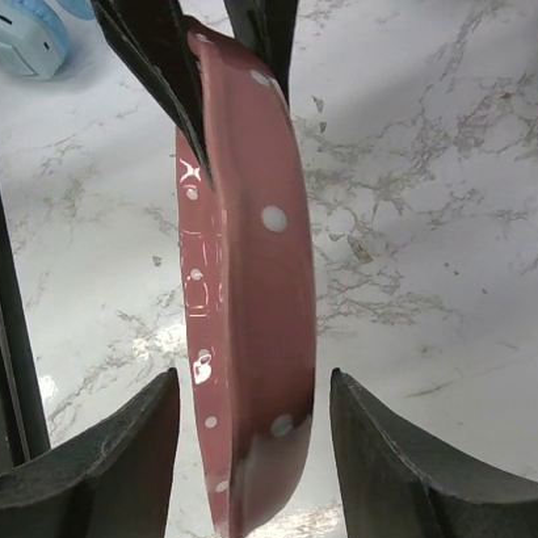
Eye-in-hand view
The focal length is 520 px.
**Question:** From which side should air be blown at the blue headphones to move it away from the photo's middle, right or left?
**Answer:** right

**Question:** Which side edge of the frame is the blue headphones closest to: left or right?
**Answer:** left

